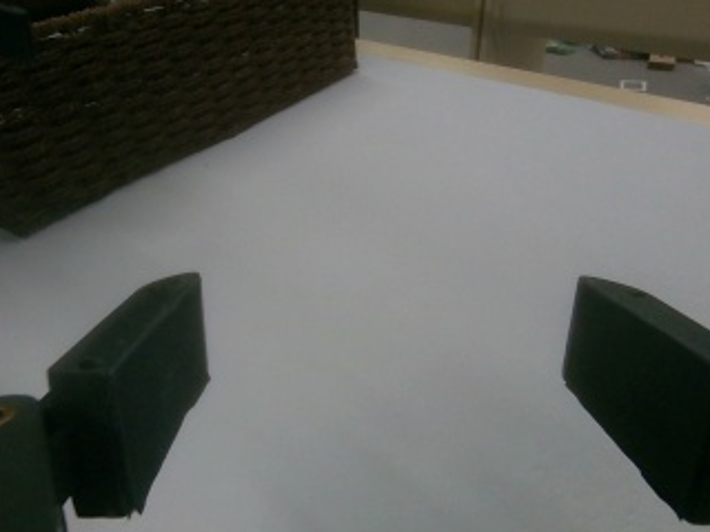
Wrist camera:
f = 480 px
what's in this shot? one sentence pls Two dark gripper fingers are held open over a bare white surface, with a brown woven basket at the upper left and part of a cluttered floor visible in the background.
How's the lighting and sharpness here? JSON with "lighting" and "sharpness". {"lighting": "dim and fairly flat", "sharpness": "a bit soft and grainy"}
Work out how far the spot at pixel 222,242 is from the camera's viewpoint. 308 mm.
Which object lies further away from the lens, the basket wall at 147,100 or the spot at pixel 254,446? The basket wall at 147,100.
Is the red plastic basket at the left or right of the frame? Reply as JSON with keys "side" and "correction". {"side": "left", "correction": "the basket is dark brown and woven, not red plastic"}
